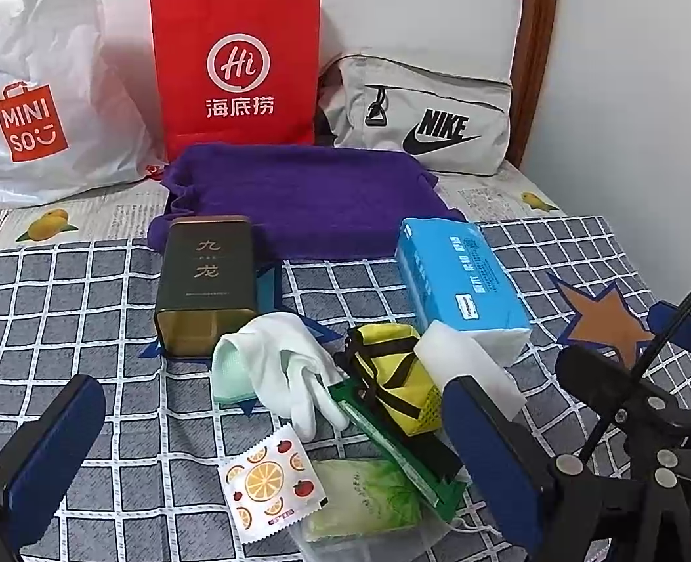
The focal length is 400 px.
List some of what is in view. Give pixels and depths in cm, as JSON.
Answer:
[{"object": "fruit-print sachet", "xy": [272, 484], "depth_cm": 22.8}, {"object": "white glove", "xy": [293, 365], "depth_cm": 27.7}, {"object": "tea tin", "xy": [205, 284], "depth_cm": 29.4}, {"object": "checked cloth", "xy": [30, 320], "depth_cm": 29.9}]

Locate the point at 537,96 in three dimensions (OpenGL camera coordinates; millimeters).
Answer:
(440, 392, -752)

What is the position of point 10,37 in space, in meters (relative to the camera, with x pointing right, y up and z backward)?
(-0.348, 0.267, -0.259)

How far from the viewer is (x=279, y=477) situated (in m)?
0.230

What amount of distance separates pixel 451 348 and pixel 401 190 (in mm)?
318

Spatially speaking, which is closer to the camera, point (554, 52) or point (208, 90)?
point (208, 90)

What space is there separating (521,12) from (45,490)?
3.212 feet

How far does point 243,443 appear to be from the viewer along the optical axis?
0.266 metres

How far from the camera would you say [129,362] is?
29.6 centimetres

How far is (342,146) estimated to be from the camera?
0.614m

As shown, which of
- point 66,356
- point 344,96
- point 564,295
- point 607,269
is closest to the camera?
point 66,356

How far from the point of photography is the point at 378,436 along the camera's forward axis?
0.256 metres

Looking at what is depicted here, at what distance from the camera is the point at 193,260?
31.2 centimetres

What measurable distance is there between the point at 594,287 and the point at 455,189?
10.33 inches

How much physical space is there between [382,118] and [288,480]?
51.1cm

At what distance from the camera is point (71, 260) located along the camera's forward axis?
347mm

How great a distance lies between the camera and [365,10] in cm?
58.6

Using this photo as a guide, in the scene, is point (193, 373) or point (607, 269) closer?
point (193, 373)
